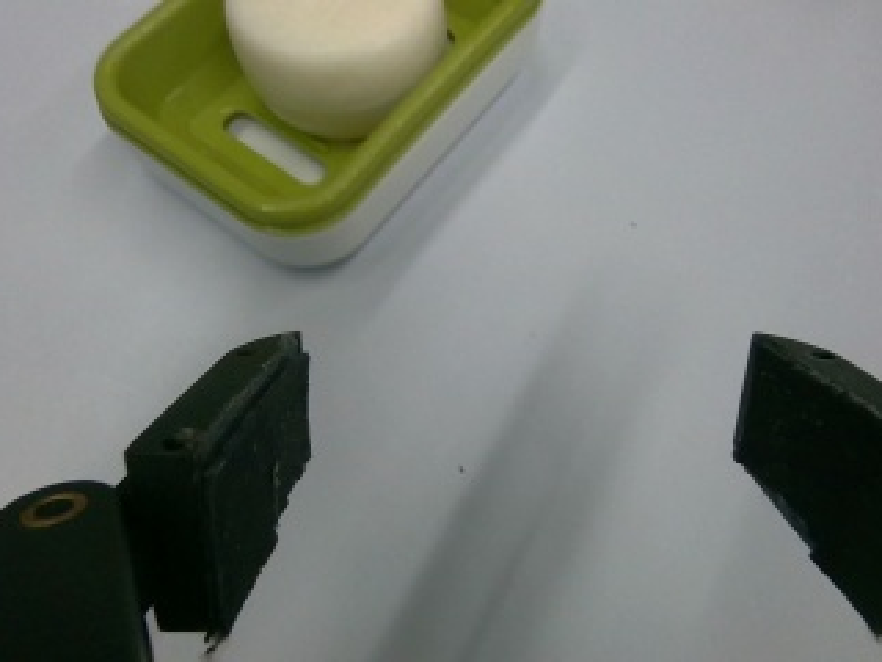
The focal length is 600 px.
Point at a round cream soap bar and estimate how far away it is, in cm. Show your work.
Pixel: (334, 56)
Endpoints: (243, 68), (431, 68)
Size in the image = 431 − 243 = 188 px
Real size ≈ 5.4 cm
Depth = focal length × real size / size in the image = 600 × 5.4 / 188 = 17.2 cm
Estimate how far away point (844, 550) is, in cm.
7.4
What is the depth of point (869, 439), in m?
0.070
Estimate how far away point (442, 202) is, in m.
0.205
